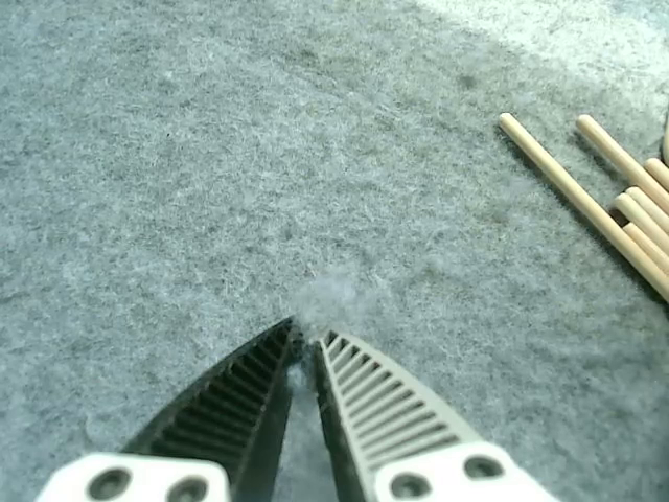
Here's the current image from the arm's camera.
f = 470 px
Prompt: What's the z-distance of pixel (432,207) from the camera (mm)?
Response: Roughly 177mm

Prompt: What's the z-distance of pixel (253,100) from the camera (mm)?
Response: Roughly 193mm

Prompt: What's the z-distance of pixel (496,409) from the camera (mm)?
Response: Roughly 154mm

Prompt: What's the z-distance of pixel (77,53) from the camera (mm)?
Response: Roughly 200mm

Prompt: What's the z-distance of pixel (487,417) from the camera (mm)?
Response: Roughly 153mm

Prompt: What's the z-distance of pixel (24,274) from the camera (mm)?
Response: Roughly 167mm

